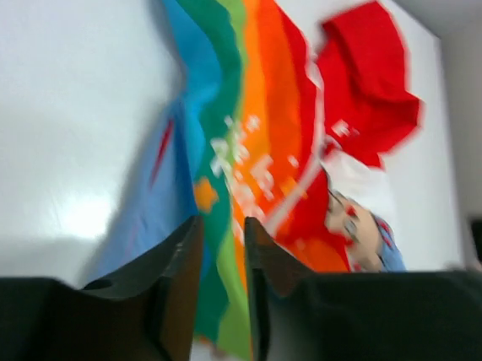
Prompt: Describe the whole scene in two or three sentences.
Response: Brightly coloured fabric with blue, green, orange and red bands lies crumpled on a white surface, with small pale shapes printed on part of it. A bright red piece and a brown and white patterned patch are on the right. Two dark gripper fingers reach in from the bottom edge, and the view is somewhat blurry.

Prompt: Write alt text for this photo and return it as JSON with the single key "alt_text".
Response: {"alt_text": "Dark gripper fingers over crumpled, multicoloured striped fabric on a white surface"}

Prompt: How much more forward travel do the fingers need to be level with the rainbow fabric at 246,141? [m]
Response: Estimated 0.161 m.

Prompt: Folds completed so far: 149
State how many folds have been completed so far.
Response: 149 folds

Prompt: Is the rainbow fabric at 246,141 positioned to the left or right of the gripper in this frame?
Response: Should be right.

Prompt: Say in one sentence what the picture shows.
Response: It shows a gripper's dark fingers in front of colourful, rumpled cloth lying on a white surface.

